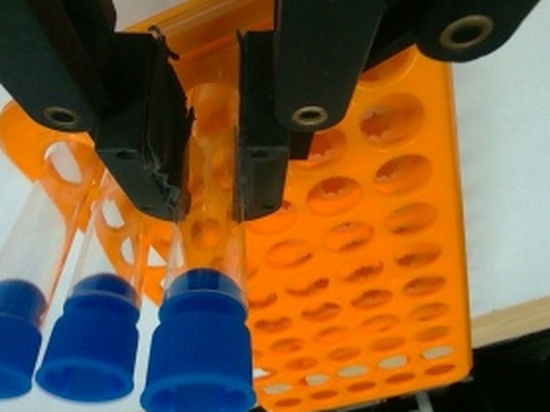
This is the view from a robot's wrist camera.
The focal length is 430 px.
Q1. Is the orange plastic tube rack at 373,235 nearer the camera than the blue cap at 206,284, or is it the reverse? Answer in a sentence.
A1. Looking at the orange plastic tube rack at 373,235 and the blue cap at 206,284, what sits nearer the lens is the blue cap.

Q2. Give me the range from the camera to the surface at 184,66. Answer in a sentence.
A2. From the lens, the surface at 184,66 is about 9.1cm away.

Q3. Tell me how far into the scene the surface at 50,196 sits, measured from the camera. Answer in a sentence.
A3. Relative to the camera, the surface at 50,196 sits at a depth of 10.9cm.

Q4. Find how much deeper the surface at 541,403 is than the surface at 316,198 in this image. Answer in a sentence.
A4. How much farther the surface at 541,403 is than the surface at 316,198 from the camera: 129.5cm.

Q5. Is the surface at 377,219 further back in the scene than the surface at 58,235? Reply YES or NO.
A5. YES.

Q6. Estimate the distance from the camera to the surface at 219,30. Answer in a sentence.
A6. The distance from the camera to the surface at 219,30 is 9.0cm.

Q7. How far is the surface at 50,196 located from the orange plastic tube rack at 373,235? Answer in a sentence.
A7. The real-world distance between the surface at 50,196 and the orange plastic tube rack at 373,235 is approximately 10.8cm.

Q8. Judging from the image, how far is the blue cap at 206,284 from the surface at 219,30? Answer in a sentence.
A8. A straight line from the blue cap at 206,284 to the surface at 219,30 would be 5.7cm long.

